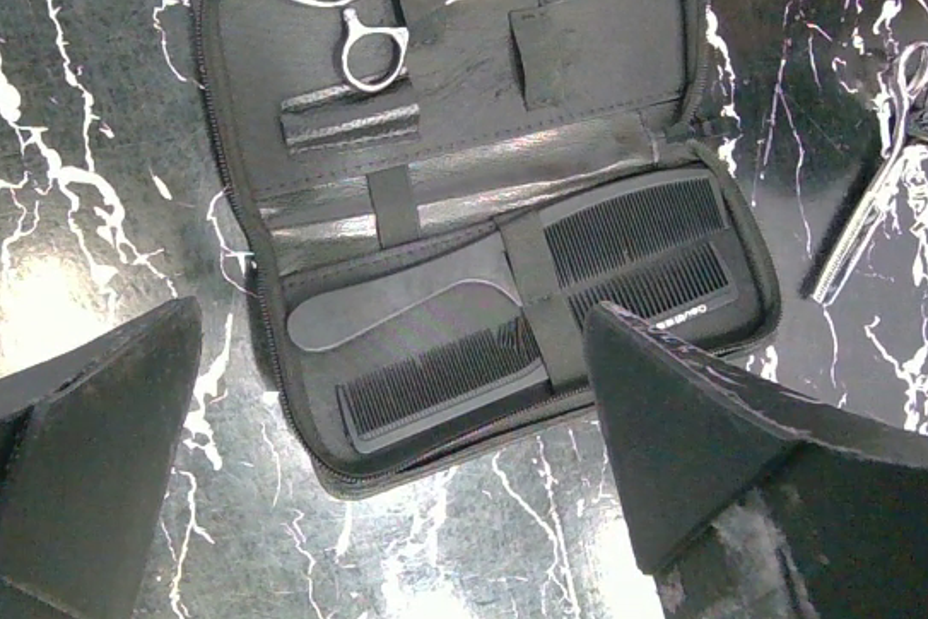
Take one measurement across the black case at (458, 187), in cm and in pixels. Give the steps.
Actual span ≈ 20.5 cm
Edges: (247, 234), (693, 136)
Apparent span = sqrt((693 - 247)^2 + (234 - 136)^2) = 457 px
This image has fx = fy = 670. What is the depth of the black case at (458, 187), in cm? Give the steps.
Depth = focal length * actual span / apparent span = 670 * 20.5 / 457 = 30.1 cm
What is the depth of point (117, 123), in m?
0.25
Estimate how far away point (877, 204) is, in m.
0.36
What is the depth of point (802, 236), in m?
0.35
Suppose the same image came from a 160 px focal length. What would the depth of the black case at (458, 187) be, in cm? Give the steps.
Depth = focal length * actual span / apparent span = 160 * 20.5 / 457 = 7.2 cm
